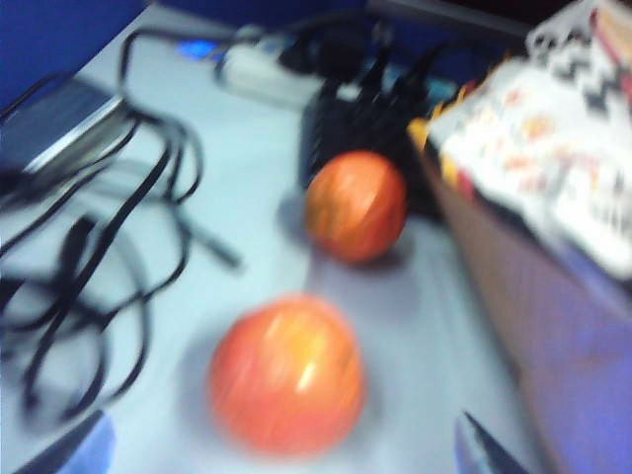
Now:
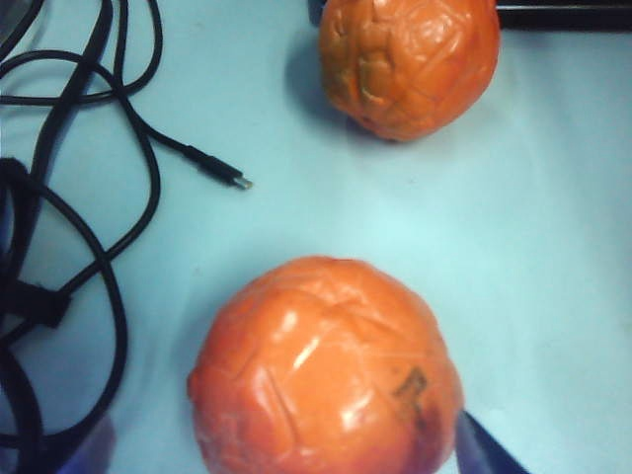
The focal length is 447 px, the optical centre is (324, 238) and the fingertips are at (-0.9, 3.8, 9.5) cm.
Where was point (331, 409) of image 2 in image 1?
[303, 360]
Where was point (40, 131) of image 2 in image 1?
[121, 208]
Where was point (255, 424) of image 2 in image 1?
[260, 366]
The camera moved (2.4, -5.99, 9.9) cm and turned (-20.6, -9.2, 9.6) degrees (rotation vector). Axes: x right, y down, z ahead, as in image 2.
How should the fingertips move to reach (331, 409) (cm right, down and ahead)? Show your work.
Same point in image 1: (303, 360)
Lens distortion: small
With the camera's turn undone = (303, 360) rotated by (20.6, 9.2, -9.6) degrees = (382, 193)
Shift in y = 193 - 409 = -216 px
Pixels from centre = 193 - 238 = -45 px
Depth = (focal length × move down - pixels from centre × move ahead) / shift = (447 × (-5.99) - (-45) × 9.9) / (-216) = (-2677.53 - (-445.5)) / (-216) = -2232.03 / (-216) = 10.3 cm
Right of the camera = (x - centre x) × depth / focal length = (331 - 324) × 10.3 / 447 = 0.2 cm
Down from the camera = (y - centre y) × depth / focal length = (409 - 238) × 10.3 / 447 = 3.9 cm
Offset = (right, down, depth) - fingertips = (0.2, 3.9, 10.3) - (-0.9, 3.8, 9.5) = (1.1, 0.1, 0.8) cm
If I closed now, would that point be between the fingertips? maybe
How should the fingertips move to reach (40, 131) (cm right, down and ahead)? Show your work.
Same point in image 1: (121, 208)
Lens distortion: small
With the camera's turn undone = (121, 208) rotated by (20.6, 9.2, -9.6) degrees = (175, 73)
Shift in x = 175 - 40 = 135 px
Pixels from centre = 175 - 324 = -149 px
Depth = (focal length × move right - pixels from centre × move ahead) / shift = (447 × 2.4 - (-149) × 9.9) / 135 = (1072.8 - (-1475.1)) / 135 = 2547.9 / 135 = 18.9 cm
Right of the camera = (x - centre x) × depth / focal length = (40 - 324) × 18.9 / 447 = -12.0 cm
Down from the camera = (y - centre y) × depth / focal length = (131 - 238) × 18.9 / 447 = -4.5 cm
Offset = (right, down, depth) - fingertips = (-12.0, -4.5, 18.9) - (-0.9, 3.8, 9.5) = (-11.1, -8.3, 9.4) cm
If I closed now, would that point be between the fingertips? no
